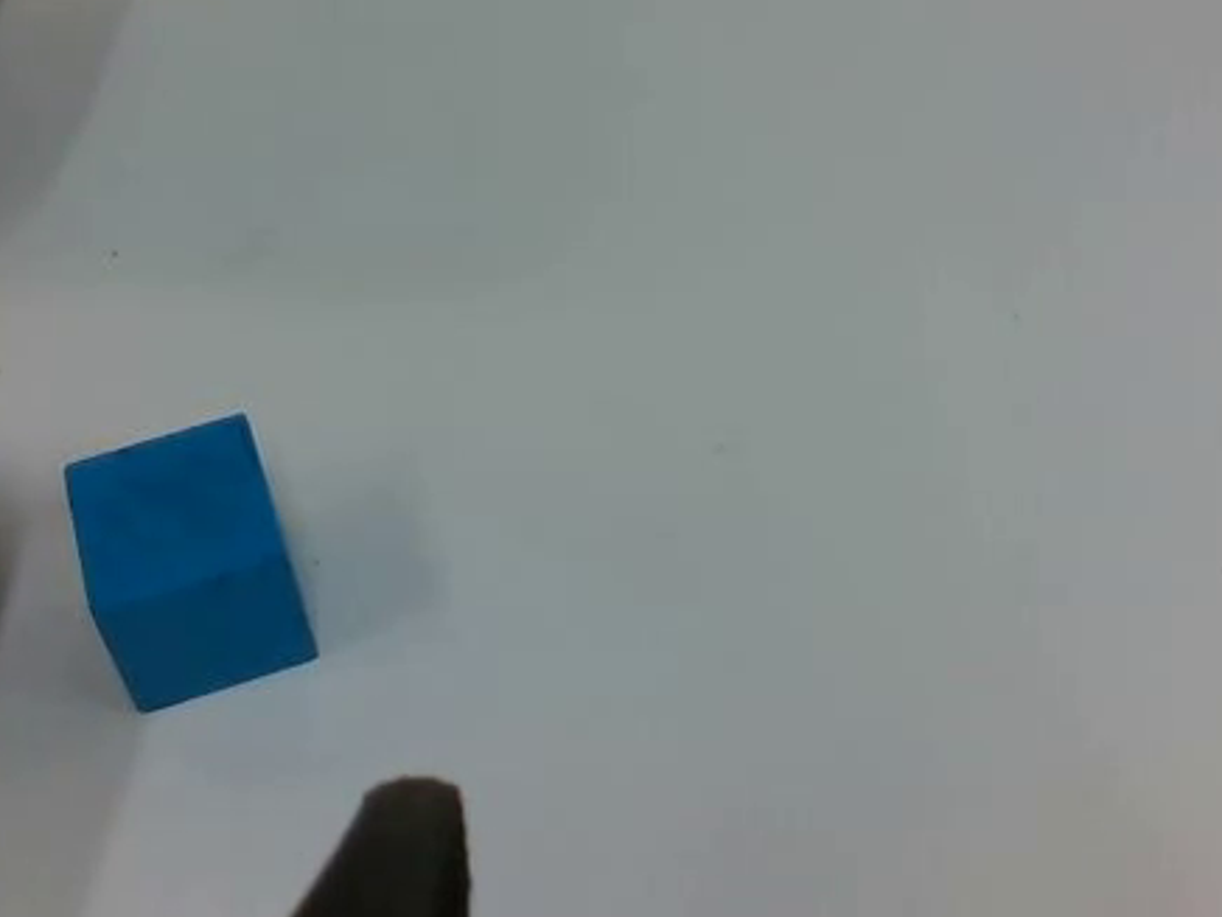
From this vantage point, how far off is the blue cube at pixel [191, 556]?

Close to 41.8 cm.

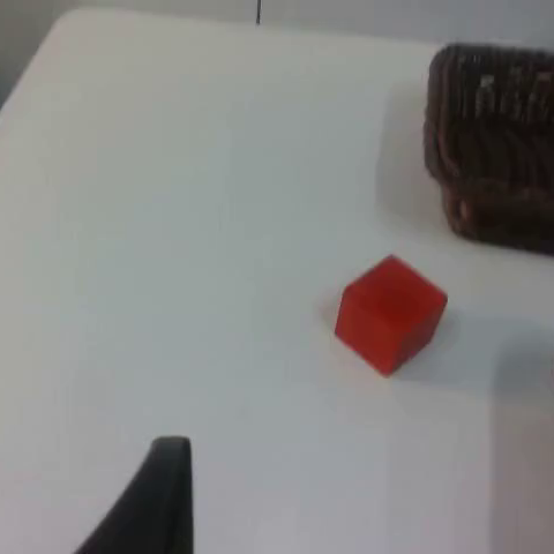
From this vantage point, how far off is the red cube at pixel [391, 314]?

Close to 45.2 cm.

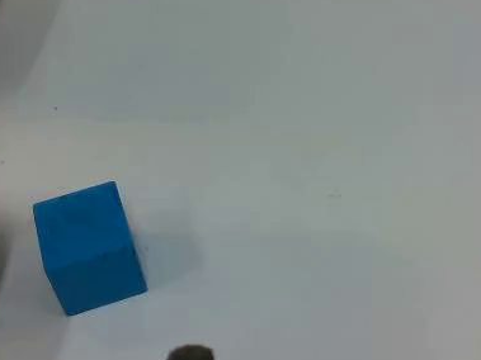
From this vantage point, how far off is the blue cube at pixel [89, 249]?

Close to 41.7 cm.

